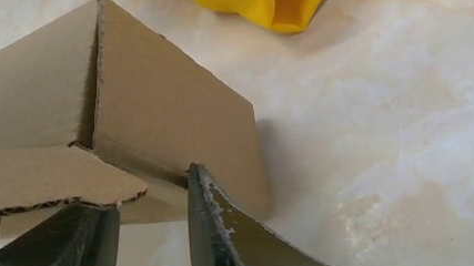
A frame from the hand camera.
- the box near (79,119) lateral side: left
